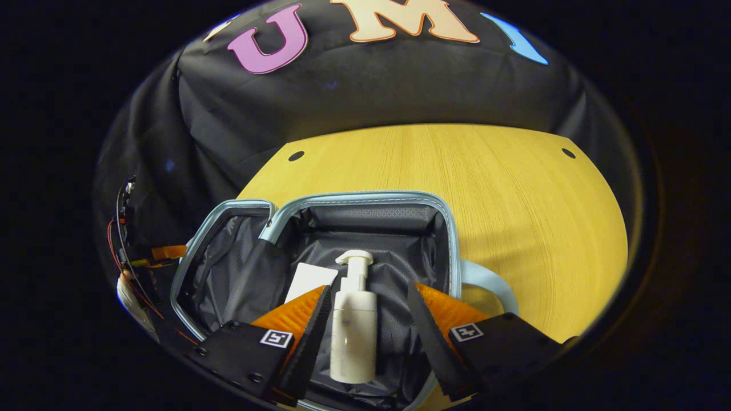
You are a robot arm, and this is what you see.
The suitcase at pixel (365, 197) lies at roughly 8.9 in from the camera.
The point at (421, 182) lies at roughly 13.0 in from the camera.
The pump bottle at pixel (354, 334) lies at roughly 5.7 in from the camera.
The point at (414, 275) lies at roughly 8.0 in from the camera.
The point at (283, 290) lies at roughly 8.5 in from the camera.
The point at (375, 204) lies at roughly 8.9 in from the camera.
